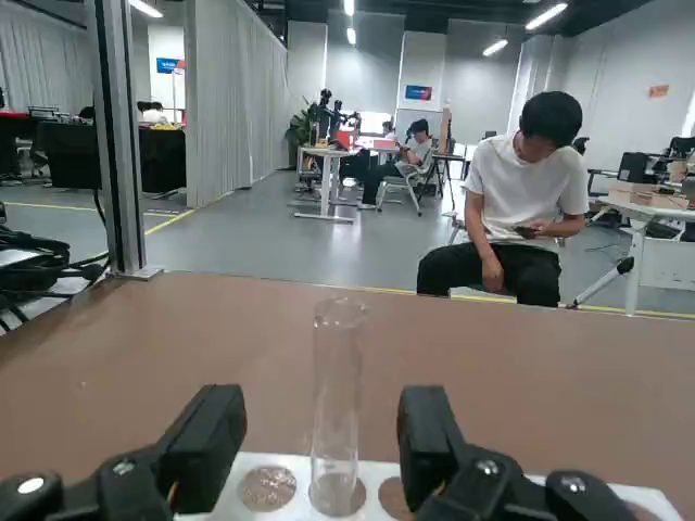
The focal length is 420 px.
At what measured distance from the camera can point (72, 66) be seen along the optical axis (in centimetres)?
585.1

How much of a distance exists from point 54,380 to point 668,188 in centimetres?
257.7

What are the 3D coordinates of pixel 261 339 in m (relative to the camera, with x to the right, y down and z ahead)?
(-0.102, 0.084, 0.478)

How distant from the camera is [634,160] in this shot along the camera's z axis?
7.109ft

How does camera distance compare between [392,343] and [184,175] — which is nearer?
[392,343]

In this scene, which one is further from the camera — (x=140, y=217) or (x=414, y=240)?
(x=414, y=240)

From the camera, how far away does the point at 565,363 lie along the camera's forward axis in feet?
1.572

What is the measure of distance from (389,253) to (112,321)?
123.77 inches

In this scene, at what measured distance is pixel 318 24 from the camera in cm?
617.2

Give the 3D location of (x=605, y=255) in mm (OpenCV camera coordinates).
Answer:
(2443, -91, 4004)

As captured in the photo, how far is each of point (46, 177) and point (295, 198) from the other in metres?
3.172

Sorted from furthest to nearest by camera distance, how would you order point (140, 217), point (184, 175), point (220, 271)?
point (184, 175), point (220, 271), point (140, 217)

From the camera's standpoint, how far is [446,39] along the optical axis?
6060mm

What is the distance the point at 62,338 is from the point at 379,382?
0.340m

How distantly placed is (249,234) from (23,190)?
2.917 meters

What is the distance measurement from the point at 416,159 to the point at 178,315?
481.1 cm

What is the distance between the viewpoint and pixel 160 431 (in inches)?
12.85

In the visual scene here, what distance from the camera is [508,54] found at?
6065mm

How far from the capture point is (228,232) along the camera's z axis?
3757mm

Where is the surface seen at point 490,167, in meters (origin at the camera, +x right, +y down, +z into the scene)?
(0.545, -0.381, 1.639)

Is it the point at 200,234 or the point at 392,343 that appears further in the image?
the point at 200,234

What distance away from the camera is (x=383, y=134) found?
21.170 feet

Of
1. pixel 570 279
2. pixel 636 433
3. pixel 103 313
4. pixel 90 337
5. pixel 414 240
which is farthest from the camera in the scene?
pixel 414 240
